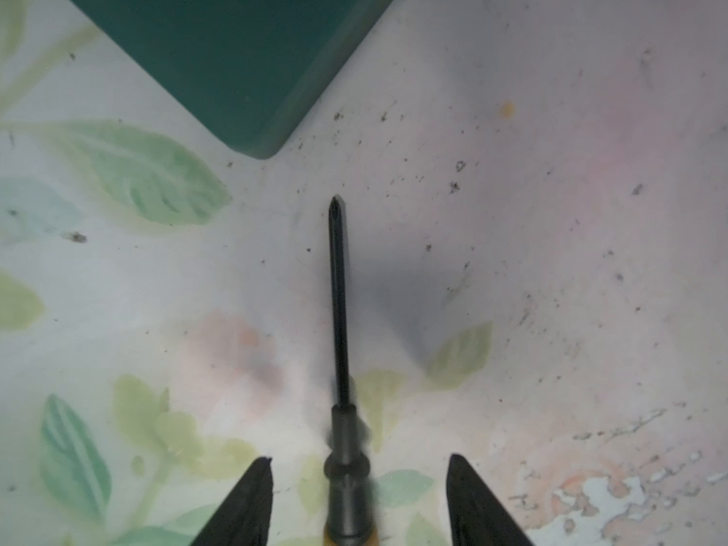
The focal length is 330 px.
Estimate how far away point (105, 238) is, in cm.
10.1
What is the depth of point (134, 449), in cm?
11.7
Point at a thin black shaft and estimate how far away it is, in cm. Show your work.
Position in the image: (338, 262)
Edge pixels: (335, 196), (342, 405)
Apparent span = √((342 − 335)² + (405 − 196)²) = 209 px
True span ≈ 6.7 cm
Distance from the camera = focal length × true span ÷ apparent span = 330 × 6.7 ÷ 209 = 10.6 cm
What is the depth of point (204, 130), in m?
0.097
